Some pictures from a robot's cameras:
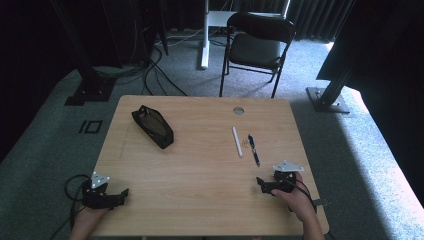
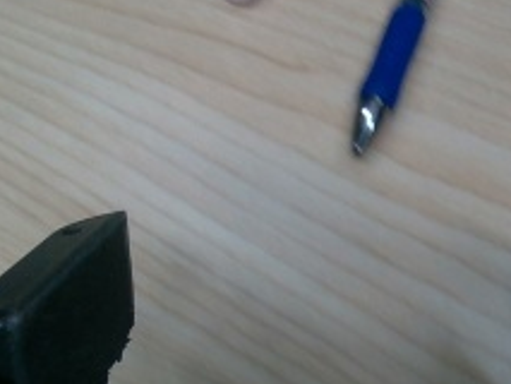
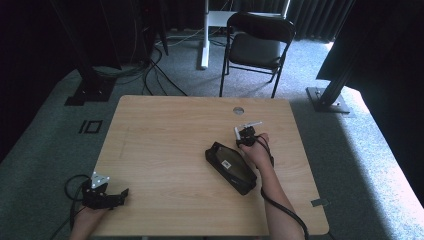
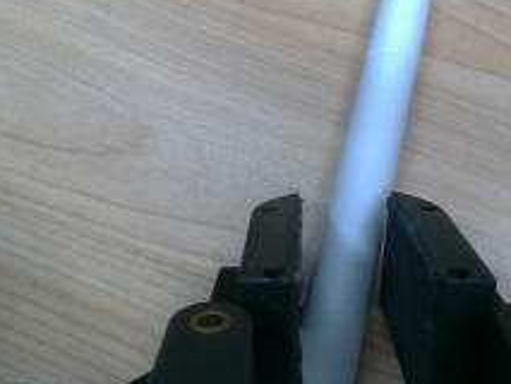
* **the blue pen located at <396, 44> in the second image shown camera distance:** 15 centimetres
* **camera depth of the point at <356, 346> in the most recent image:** 9 centimetres
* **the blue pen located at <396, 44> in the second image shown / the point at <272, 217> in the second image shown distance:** 7 centimetres
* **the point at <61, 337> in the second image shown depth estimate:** 7 centimetres
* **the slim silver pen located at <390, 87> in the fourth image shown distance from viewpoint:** 11 centimetres
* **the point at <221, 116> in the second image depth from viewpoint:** 15 centimetres
